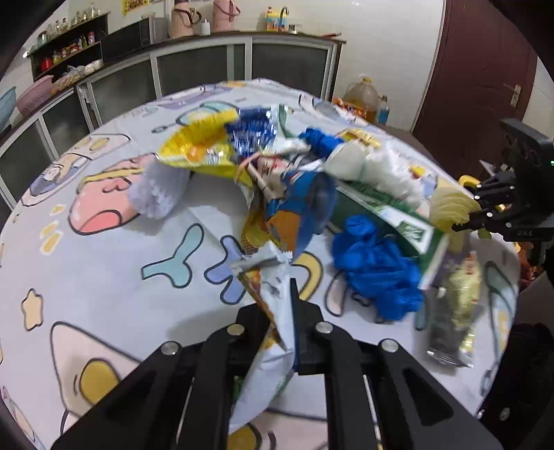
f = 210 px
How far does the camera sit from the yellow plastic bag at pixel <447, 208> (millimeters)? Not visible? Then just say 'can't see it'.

167mm

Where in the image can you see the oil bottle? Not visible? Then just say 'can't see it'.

<362, 97>

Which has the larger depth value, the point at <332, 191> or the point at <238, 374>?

The point at <332, 191>

